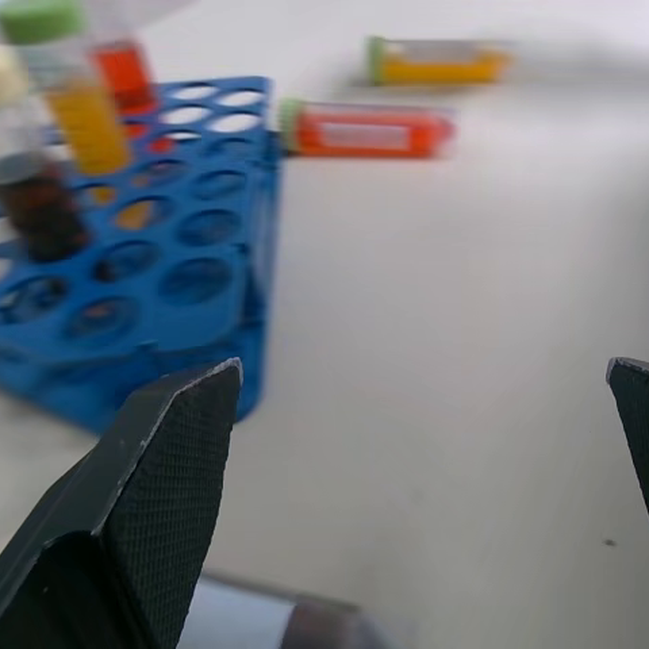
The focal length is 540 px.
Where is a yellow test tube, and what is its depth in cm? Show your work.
Location: (396, 61)
Opposite edges: (367, 60), (511, 60)
Apparent span = 511 − 367 = 144 px
Actual span ≈ 11.7 cm
Distance = focal length × actual span ÷ apparent span = 540 × 11.7 ÷ 144 = 43.9 cm
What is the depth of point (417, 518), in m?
0.175
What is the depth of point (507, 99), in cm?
40.3
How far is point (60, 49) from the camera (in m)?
0.231
